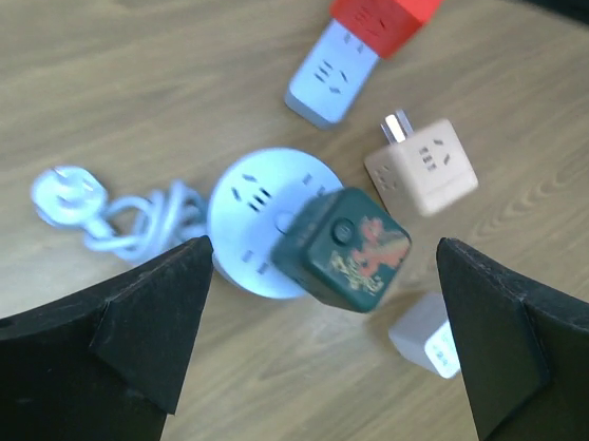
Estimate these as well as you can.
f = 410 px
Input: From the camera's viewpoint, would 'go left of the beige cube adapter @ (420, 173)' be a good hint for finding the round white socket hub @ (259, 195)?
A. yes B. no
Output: A. yes
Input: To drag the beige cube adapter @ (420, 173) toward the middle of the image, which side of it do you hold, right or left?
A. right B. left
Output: B. left
